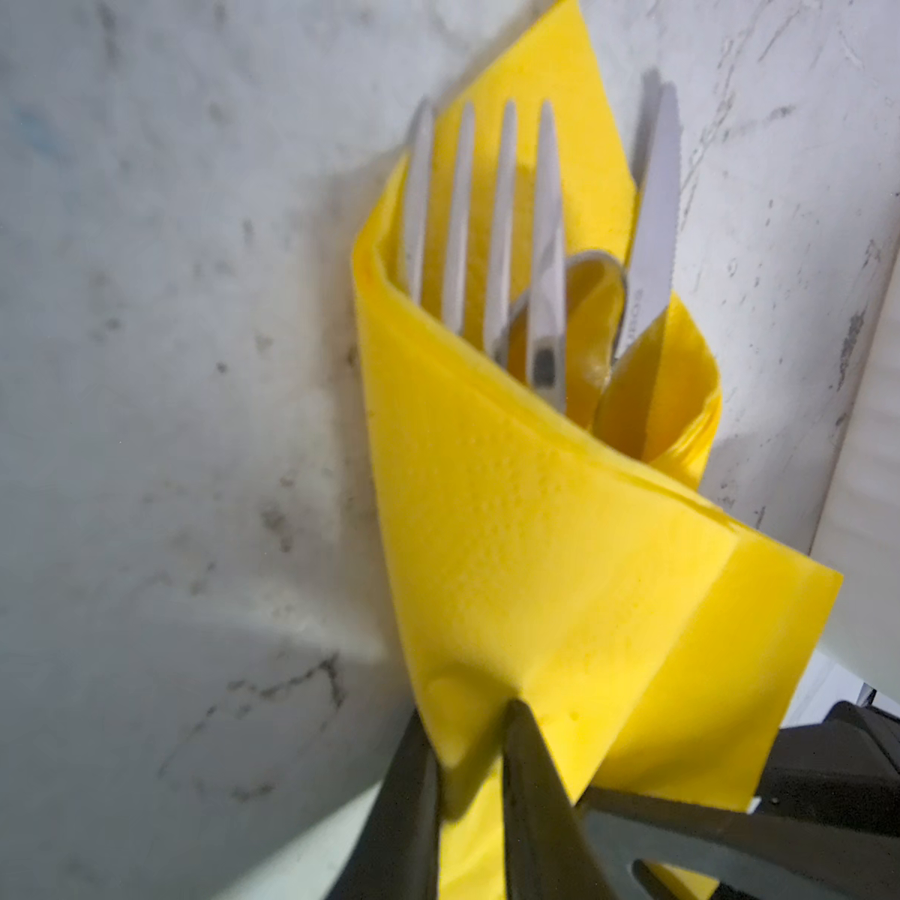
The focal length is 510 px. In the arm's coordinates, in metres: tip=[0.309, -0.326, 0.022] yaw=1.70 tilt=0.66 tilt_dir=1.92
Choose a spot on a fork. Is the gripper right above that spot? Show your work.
Fork: at (496, 301)
Going straight down, the gripper lands at: (447, 709)
Offset right in the picture ≈ 0.000 m
Offset up in the picture ≈ 0.074 m
Picture right, in the arm's axes = (cos(yaw), sin(yaw)) = (cos(1.70), sin(1.70)) = (-0.129, 0.992)
Picture up, in the arm's axes = (-sin(yaw), cos(yaw)) = (-0.992, -0.129)
Move = offset right × picture right + offset up × picture up = 0.000 × (-0.129, 0.992) + 0.074 × (-0.992, -0.129) = (-0.073, -0.010) m
Goal = tip + move = (0.309, -0.326) + (-0.073, -0.010) = (0.236, -0.336) m
Length of the move = √((-0.073)² + (-0.010)²) = 0.074 m
Lined up (within 0.02 m)? 0.074 ≥ 0.02, so no
